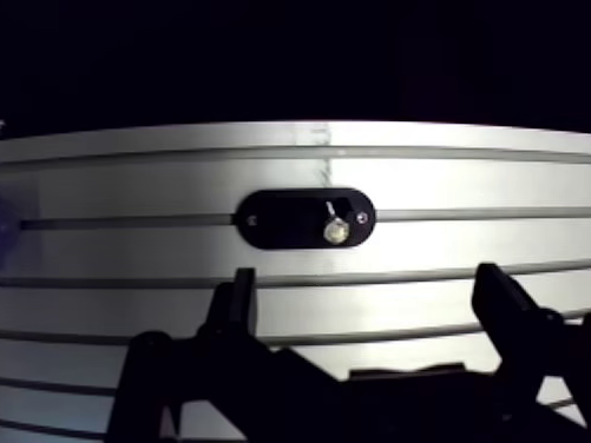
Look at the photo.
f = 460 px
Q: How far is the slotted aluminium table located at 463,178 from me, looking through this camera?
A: 35.1 cm
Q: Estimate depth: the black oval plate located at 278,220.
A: 33.6 cm
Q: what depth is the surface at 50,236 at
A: 33.7 cm
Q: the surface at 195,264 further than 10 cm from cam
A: yes
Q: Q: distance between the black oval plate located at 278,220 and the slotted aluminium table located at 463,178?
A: 15.4 cm
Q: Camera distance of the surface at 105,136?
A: 33.2 cm
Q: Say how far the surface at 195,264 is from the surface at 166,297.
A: 3.7 cm
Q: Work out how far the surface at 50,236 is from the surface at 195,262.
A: 12.7 cm
